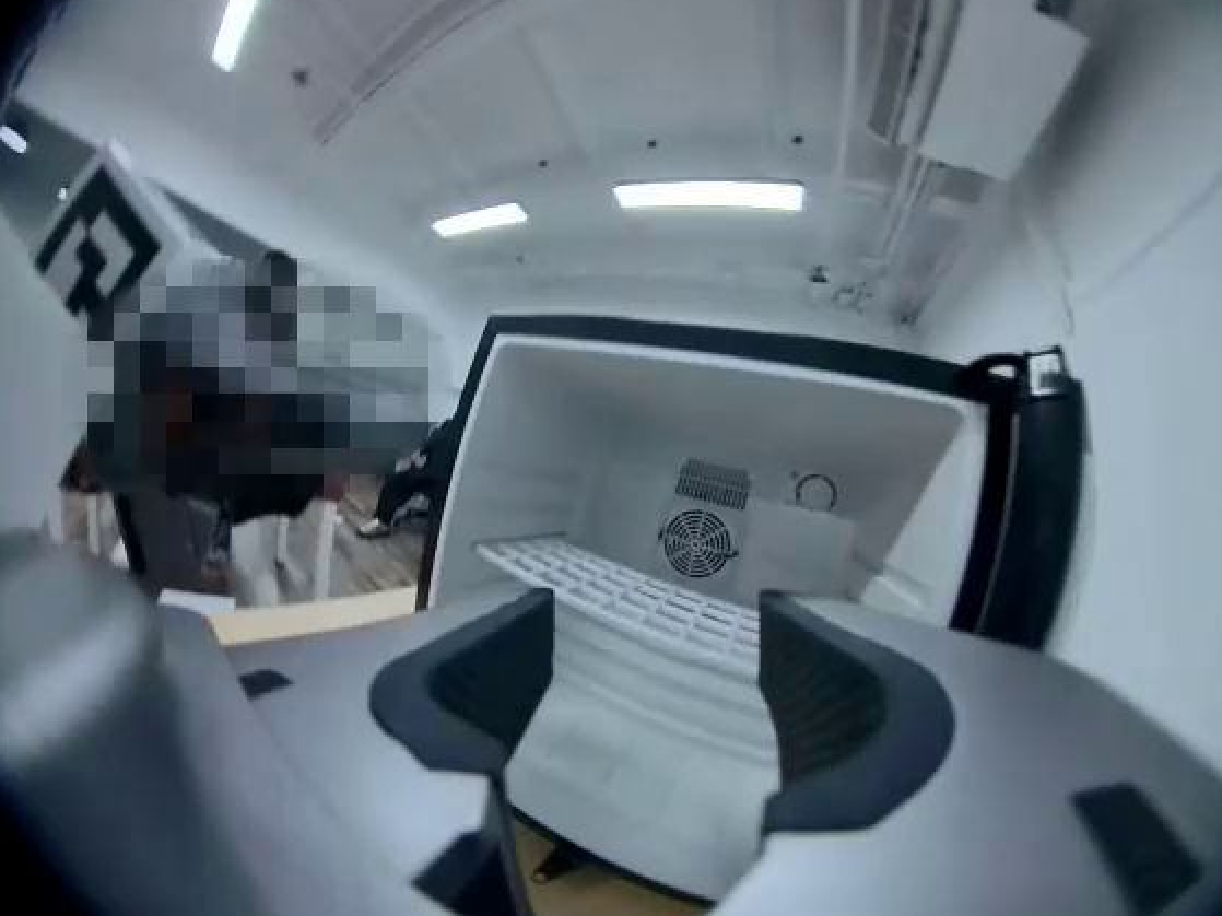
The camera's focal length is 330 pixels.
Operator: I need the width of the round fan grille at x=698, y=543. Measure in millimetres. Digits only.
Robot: 83
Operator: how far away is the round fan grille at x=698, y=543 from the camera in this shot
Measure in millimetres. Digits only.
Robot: 374
